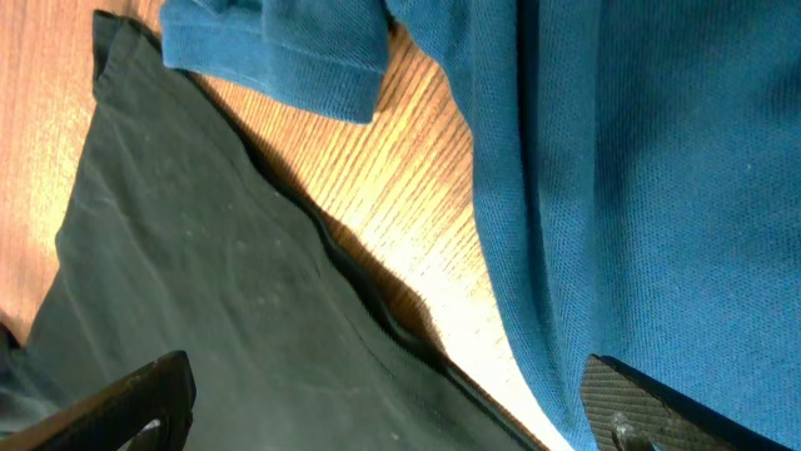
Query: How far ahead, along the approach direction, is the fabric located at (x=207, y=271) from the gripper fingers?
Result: 12.3 cm.
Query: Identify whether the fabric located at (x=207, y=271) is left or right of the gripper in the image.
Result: Left.
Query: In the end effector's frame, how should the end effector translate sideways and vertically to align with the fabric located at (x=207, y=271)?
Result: Left 10.7 cm and down 4.7 cm.
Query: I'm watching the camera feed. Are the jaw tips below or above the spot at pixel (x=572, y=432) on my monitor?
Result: Above.
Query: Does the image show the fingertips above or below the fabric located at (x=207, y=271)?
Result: Below.
